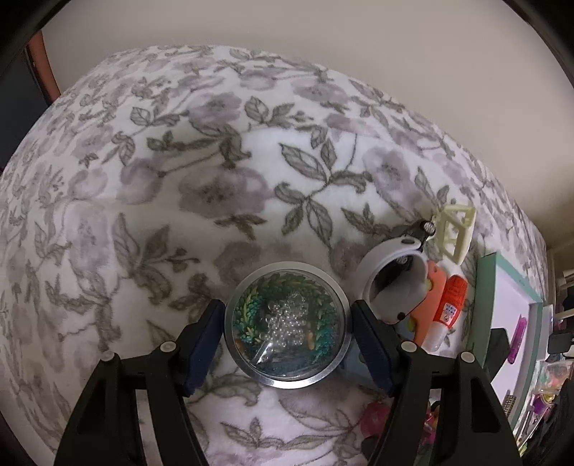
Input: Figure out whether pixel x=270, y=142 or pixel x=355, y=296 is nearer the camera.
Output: pixel x=355, y=296
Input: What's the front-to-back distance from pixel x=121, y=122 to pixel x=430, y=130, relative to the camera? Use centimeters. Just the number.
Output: 6.7
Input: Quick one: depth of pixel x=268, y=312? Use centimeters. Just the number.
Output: 10.7
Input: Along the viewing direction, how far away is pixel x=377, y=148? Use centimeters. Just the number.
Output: 21.0
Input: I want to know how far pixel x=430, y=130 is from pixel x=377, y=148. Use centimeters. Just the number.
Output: 15.0
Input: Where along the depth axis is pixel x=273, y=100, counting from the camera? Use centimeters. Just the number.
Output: 21.7
